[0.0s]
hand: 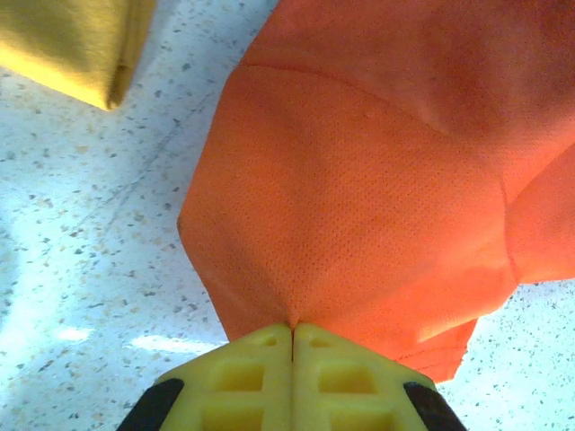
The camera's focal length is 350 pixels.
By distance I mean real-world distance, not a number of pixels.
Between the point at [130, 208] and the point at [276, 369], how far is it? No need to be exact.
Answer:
126mm.
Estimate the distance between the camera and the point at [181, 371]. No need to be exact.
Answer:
66mm.
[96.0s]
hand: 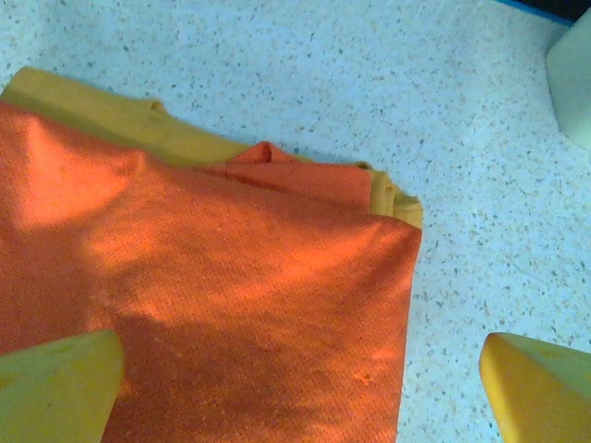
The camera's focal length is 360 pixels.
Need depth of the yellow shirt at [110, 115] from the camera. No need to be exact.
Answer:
187mm.
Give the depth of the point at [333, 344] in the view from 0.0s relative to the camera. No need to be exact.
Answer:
77mm.
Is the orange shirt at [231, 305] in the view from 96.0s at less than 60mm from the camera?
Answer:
No.
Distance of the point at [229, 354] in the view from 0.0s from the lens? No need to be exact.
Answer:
73mm.
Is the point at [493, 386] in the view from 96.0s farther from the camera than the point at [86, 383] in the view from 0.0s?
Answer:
No.
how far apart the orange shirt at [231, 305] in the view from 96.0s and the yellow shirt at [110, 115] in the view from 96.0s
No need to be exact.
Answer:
124mm.
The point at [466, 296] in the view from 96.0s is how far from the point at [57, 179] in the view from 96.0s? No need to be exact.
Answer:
225mm.
